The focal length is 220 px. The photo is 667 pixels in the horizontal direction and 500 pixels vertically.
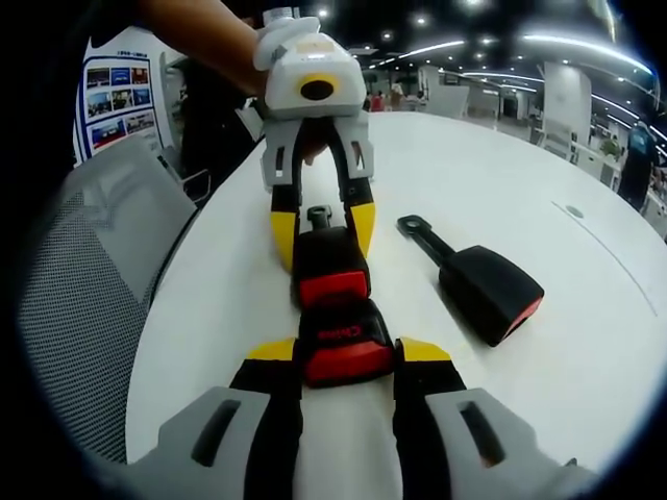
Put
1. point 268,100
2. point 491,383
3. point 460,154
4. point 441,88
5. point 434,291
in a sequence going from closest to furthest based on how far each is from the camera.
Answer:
point 491,383 → point 268,100 → point 434,291 → point 460,154 → point 441,88

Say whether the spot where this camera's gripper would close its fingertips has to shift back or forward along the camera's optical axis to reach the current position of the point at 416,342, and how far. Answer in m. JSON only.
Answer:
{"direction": "back", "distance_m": 0.027}

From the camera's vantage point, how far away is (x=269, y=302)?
16.5 centimetres

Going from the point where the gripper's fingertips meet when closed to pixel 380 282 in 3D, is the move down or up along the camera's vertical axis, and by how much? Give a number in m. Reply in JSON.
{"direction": "up", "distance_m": 0.033}

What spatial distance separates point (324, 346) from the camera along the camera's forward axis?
10.3cm

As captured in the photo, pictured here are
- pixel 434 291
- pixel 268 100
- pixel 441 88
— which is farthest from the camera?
pixel 441 88

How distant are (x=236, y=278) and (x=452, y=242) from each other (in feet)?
0.70

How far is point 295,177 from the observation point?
17.4 centimetres

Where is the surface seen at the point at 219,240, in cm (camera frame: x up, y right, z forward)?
(0.8, -15.0, 24.8)

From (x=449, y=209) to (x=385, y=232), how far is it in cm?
10.3

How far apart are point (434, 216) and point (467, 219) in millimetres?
44

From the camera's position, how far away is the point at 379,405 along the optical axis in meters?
0.10

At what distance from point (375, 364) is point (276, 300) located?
0.316 ft

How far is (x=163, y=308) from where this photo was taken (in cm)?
16.0

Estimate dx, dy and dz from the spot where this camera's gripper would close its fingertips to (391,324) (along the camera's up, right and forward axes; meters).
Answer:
(0.009, 0.031, 0.014)

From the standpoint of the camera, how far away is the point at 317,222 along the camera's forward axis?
0.756 ft

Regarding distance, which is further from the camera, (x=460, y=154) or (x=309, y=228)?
(x=460, y=154)

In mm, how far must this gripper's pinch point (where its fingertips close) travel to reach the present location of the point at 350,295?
33

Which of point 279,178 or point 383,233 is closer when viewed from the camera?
point 279,178

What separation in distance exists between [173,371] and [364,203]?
0.21 metres

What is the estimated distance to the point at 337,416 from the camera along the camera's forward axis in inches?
3.70

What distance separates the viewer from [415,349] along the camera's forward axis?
3.62 inches

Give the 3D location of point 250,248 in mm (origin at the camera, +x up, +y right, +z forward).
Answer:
(-2, -96, 226)

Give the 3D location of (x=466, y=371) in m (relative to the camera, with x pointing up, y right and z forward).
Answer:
(-0.076, 0.077, 0.103)

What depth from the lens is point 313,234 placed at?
0.598 ft

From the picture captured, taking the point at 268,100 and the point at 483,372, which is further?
the point at 268,100

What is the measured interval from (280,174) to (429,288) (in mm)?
150
